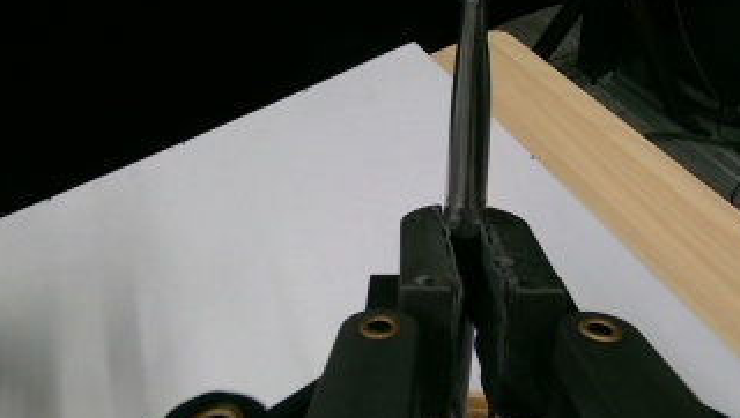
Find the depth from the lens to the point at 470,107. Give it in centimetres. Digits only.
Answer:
9.3
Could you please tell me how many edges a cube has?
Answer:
12 edges
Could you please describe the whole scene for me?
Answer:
A black gripper with brass-coloured rings at its joints holds a slender, dark, shiny rod-like object upright between its jaws. Behind it is a flat white surface, with a strip of light wood along its right side. The background beyond is mostly very dark.
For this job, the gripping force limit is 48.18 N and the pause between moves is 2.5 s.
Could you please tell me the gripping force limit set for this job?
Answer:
48.18 N
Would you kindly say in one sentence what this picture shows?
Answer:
It shows a black gripper holding a thin, shiny, dark rod-like object over a white surface with light wood beside it.
